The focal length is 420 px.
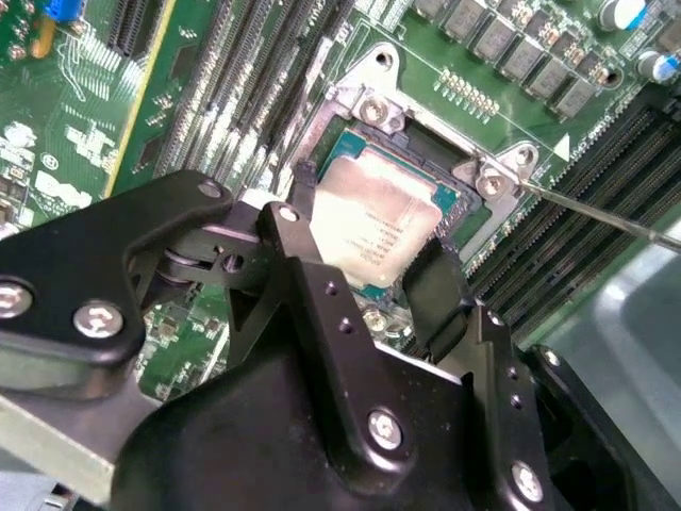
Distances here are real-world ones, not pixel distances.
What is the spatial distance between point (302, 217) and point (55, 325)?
0.062 m

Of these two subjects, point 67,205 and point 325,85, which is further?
point 67,205

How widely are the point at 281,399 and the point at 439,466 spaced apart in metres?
0.029

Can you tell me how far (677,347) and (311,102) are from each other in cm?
14.0

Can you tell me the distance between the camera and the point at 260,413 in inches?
2.42

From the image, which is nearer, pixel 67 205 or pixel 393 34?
pixel 393 34

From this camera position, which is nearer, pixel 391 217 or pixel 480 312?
pixel 480 312

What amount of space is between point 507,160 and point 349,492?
0.117 meters

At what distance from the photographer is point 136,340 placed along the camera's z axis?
0.061m

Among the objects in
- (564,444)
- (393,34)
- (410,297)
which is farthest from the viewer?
(410,297)

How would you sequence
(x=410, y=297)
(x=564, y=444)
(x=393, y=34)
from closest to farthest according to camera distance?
(x=564, y=444)
(x=393, y=34)
(x=410, y=297)

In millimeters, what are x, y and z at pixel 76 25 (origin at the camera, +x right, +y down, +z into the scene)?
(-79, -68, 125)

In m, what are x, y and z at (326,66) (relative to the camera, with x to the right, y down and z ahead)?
(-0.004, -0.056, 0.127)

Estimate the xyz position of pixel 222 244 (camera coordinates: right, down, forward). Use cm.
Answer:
(-2.7, -0.2, 10.0)

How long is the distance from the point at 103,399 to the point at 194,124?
9.9 cm

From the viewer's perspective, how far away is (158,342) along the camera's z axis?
19.2 centimetres

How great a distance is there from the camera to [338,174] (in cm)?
13.6

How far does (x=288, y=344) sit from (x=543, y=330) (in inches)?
5.44

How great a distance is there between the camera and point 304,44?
0.124m

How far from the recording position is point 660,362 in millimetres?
136

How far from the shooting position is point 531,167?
5.56 inches

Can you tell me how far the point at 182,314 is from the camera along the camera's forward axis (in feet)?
0.598

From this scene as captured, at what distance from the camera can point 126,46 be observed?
0.118 meters
